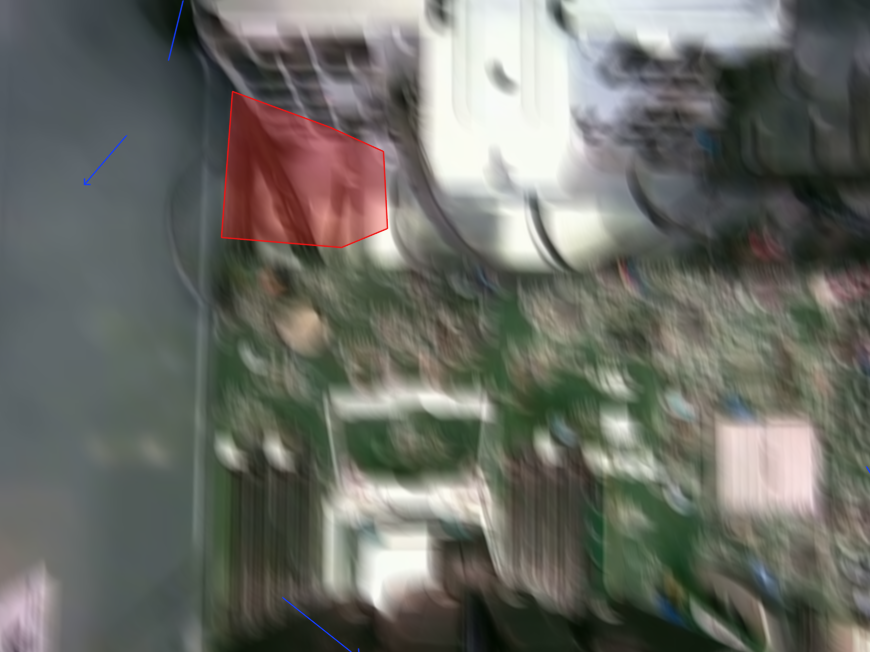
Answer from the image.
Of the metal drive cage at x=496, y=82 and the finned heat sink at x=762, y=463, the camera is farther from the finned heat sink.
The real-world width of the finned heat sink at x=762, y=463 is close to 4.7 cm.
